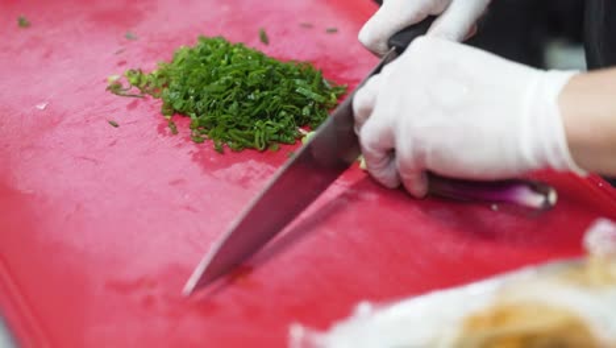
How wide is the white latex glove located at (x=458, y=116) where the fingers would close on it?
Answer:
8.5 centimetres.
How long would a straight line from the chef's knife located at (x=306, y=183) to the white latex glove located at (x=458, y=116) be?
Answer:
11.6 centimetres.
